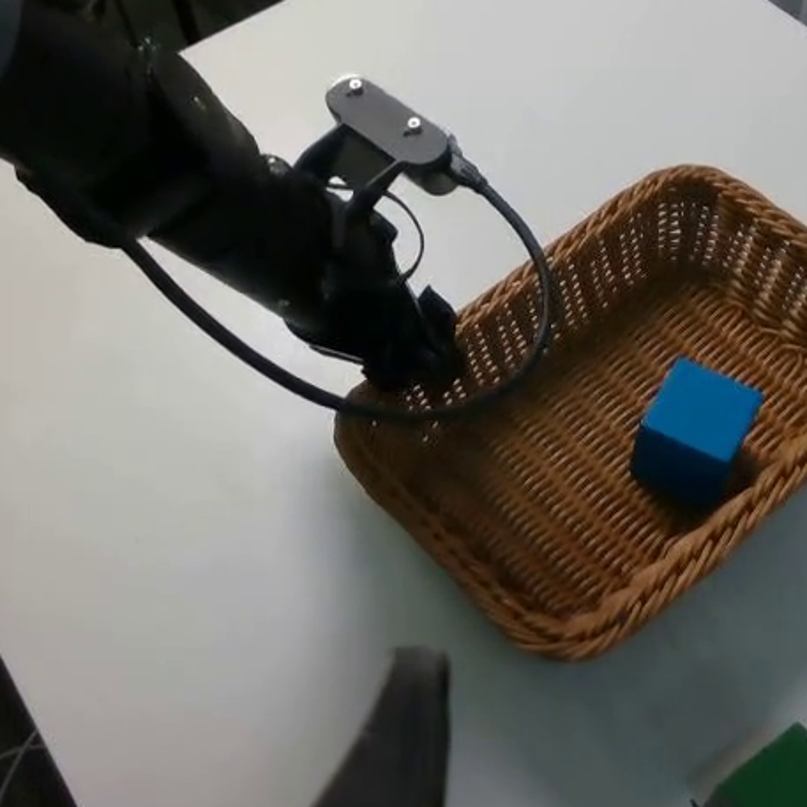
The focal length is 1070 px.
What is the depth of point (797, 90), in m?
0.784
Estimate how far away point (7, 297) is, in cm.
72.6
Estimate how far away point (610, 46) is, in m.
0.822
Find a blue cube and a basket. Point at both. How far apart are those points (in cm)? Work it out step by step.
Blue cube: pixel (694, 428), depth ≈ 56.3 cm
Basket: pixel (518, 493), depth ≈ 61.1 cm
Gap in the image plane ≈ 9.4 cm
Depth gap = 61.1 - 56.3 = 4.8 cm
Total distance = √(gap in the image plane² + depth gap²) = √(9.4² + 4.8²) = 10.6 cm
